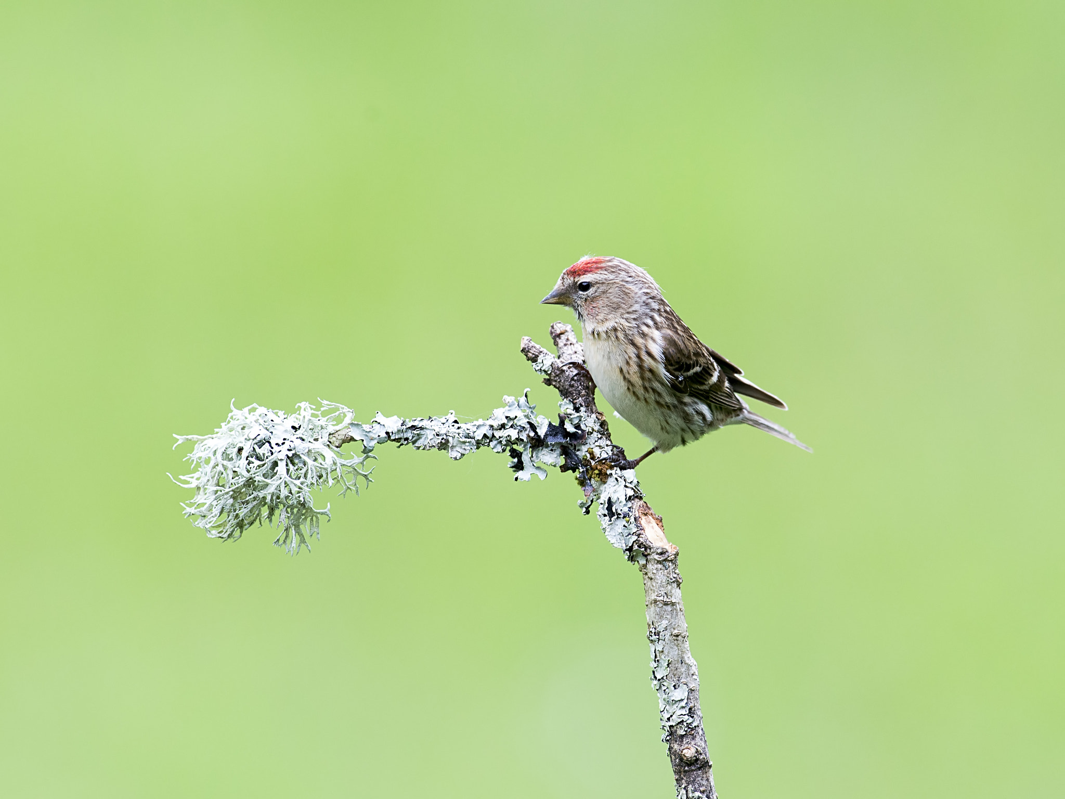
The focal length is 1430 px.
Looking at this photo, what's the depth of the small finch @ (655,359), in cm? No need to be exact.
45

